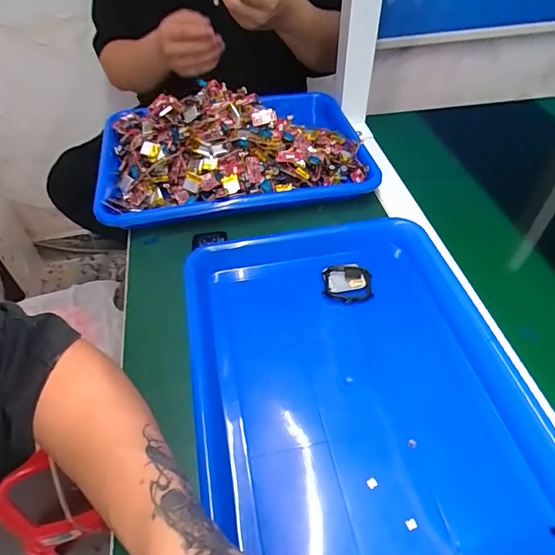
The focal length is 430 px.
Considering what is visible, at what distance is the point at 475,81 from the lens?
4.347ft

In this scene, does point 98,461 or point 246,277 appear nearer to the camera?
point 98,461

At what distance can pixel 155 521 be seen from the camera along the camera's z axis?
0.213 metres

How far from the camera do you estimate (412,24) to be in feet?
3.614

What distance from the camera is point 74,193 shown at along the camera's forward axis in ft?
2.744

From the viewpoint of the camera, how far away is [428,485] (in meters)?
0.304

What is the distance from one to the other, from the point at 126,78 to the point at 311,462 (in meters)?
0.874

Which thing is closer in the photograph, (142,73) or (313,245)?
(313,245)

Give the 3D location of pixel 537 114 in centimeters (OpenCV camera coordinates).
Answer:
(43.7, -27.4, 71.9)

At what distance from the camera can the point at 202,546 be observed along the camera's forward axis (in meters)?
0.203

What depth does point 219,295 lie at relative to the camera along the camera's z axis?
44.0 centimetres

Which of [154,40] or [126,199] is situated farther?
[154,40]

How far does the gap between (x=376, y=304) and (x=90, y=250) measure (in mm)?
1259

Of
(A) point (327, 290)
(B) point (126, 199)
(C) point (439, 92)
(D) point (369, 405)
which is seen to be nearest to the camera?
(D) point (369, 405)

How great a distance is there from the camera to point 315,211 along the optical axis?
1.696 ft

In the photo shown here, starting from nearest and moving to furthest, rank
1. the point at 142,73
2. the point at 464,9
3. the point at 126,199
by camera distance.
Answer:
the point at 126,199
the point at 142,73
the point at 464,9

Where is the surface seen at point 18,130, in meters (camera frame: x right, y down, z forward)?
(-0.722, -0.411, 1.196)

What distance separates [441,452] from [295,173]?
331 millimetres

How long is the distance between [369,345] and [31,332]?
0.886ft

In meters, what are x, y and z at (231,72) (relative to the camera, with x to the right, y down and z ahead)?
(-0.088, -0.392, 0.817)

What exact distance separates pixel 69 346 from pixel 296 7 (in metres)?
0.565

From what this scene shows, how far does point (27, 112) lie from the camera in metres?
1.185

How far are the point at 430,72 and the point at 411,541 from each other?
1.286m
